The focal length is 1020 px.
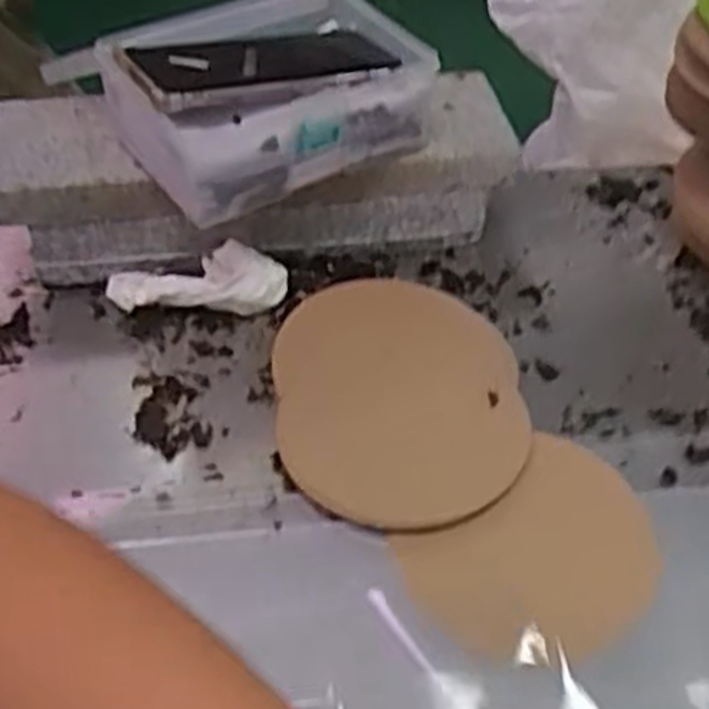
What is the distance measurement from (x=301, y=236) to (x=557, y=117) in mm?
1080

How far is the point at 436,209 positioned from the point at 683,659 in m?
0.334

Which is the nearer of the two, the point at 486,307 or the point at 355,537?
the point at 355,537

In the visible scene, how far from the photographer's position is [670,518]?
56.2cm

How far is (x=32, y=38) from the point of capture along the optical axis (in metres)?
1.554

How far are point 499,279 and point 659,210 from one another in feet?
0.491

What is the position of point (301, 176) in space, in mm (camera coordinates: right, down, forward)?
(-33, -109, 627)

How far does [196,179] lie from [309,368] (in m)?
0.134

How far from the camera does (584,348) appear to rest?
25.94 inches

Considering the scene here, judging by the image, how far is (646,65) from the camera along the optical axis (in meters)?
1.333

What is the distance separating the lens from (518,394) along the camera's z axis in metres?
0.609

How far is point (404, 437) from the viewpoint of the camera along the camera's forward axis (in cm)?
58.8

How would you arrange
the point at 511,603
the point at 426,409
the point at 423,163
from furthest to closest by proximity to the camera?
the point at 423,163, the point at 426,409, the point at 511,603

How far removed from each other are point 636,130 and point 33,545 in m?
1.170

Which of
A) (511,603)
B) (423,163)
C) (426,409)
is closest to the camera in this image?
(511,603)

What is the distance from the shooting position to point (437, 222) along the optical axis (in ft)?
2.314

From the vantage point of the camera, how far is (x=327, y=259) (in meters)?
0.697

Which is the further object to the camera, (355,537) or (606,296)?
(606,296)

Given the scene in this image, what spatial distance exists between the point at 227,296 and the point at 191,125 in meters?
0.113

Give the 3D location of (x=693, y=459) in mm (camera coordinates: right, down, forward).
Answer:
(197, 61, 590)

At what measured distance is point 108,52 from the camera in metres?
0.608

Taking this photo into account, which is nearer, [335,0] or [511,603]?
[511,603]

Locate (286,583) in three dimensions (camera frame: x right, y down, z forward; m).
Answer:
(-0.036, 0.120, 0.538)
